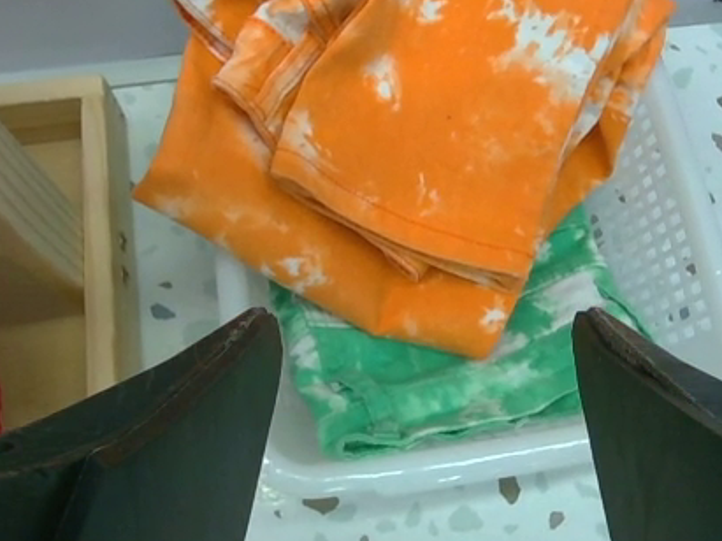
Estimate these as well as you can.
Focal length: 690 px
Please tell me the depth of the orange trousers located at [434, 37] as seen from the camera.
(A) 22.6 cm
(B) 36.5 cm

B

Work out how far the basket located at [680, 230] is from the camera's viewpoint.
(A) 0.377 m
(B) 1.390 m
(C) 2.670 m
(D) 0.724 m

A

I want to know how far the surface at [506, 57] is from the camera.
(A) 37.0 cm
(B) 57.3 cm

A

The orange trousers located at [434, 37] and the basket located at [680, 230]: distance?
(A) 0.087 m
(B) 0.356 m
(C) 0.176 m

C

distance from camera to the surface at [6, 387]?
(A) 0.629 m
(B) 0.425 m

B

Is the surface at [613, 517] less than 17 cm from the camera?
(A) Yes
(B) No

A

